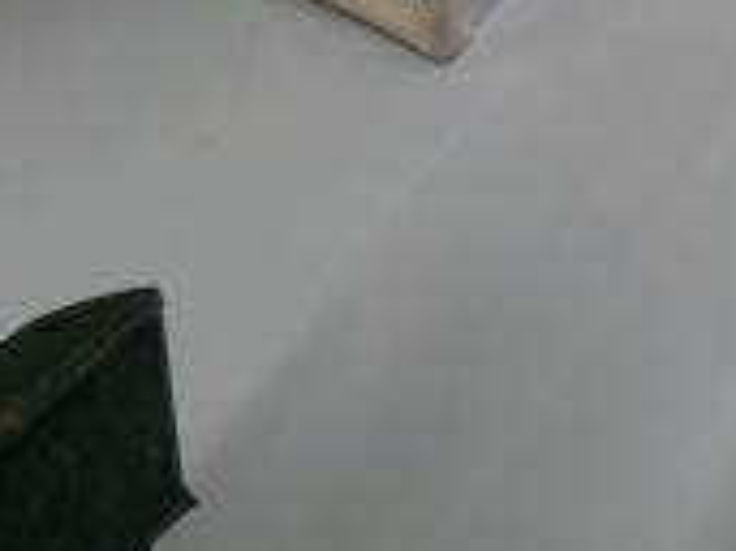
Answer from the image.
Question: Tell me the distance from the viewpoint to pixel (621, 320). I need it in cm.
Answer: 18.2

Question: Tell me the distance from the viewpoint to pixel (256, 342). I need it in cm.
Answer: 19.1

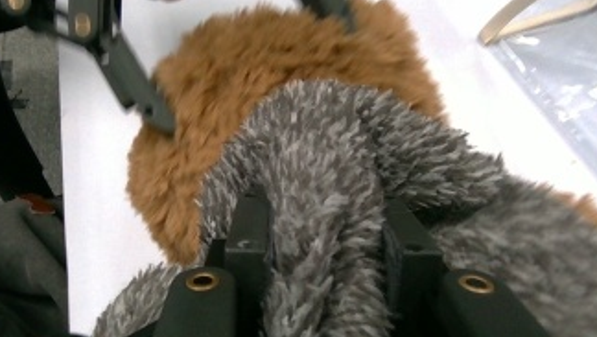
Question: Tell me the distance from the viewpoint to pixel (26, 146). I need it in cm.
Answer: 45.6

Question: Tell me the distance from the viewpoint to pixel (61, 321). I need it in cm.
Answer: 30.1

